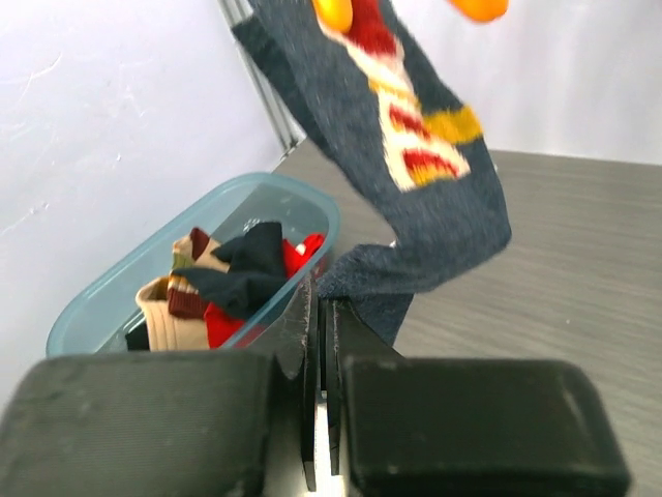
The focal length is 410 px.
viewer distance to the spot at 19,231 - 51.8 centimeters
the spot at 553,194 z-depth - 51.7 centimeters
closer to camera (the spot at 159,114 vs the spot at 594,353) - the spot at 594,353
closest between the spot at 49,272 and the spot at 182,346 - the spot at 182,346
measured depth of the spot at 527,187 - 53.7 centimeters
